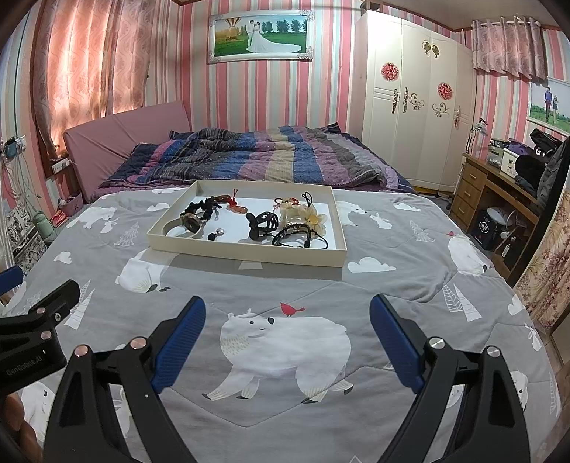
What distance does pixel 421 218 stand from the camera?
0.473 m

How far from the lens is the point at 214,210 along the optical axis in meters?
0.470

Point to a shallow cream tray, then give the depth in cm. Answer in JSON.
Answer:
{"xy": [245, 254], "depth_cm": 33.7}

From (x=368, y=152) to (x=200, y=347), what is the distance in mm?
1957

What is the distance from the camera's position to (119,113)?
4.605ft

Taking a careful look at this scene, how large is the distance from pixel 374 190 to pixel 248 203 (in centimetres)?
95.3

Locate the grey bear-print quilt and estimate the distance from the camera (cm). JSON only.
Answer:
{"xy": [382, 286], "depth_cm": 30.7}

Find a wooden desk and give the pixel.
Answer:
[489,190]

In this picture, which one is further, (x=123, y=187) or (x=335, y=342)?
(x=123, y=187)

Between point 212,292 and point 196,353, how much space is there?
0.093m

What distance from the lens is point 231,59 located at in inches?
88.37

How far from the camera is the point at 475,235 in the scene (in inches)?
67.74

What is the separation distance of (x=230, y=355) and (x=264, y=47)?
312.3 cm

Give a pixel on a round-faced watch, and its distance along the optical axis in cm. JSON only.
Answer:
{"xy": [192, 221], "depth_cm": 37.6}

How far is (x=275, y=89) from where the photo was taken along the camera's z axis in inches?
98.04

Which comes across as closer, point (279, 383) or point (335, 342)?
point (279, 383)

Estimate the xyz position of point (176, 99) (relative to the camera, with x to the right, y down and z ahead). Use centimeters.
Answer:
(-148.2, -180.4, 246.8)

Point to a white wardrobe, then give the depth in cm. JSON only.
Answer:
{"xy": [415, 101], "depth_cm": 194.8}

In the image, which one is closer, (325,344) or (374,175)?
(325,344)

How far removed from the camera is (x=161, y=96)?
82.91 inches

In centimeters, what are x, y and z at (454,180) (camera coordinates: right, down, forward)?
(230.5, -69.2, 240.8)

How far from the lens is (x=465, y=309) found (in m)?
0.256
